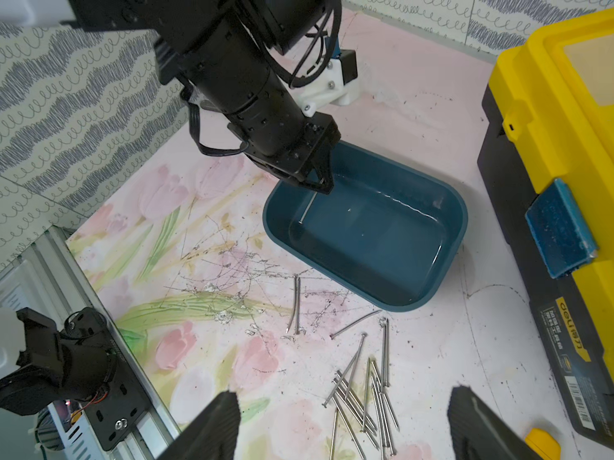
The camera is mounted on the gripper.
The nail @ (357,443) is located 0.28 m from the end effector's fingertips.
